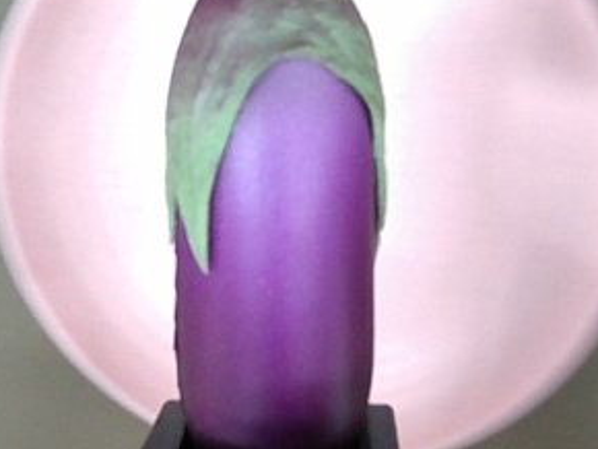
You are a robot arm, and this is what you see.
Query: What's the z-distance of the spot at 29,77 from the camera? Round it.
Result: Somewhere near 25 centimetres.
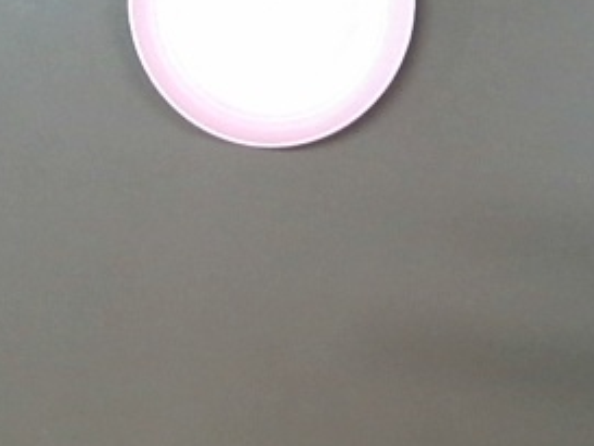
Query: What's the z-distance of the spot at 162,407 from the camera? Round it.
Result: Somewhere near 66 centimetres.
